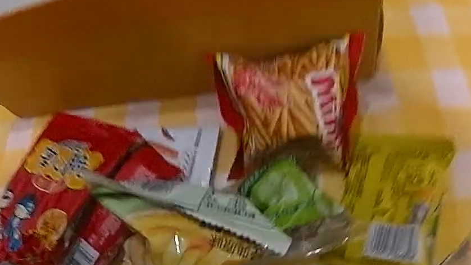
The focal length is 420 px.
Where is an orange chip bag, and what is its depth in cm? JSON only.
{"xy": [288, 97], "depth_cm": 21.6}
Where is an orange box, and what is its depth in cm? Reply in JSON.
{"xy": [119, 20], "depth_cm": 22.8}
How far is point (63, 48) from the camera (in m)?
0.254
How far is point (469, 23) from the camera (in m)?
0.250
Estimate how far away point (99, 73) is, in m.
0.279
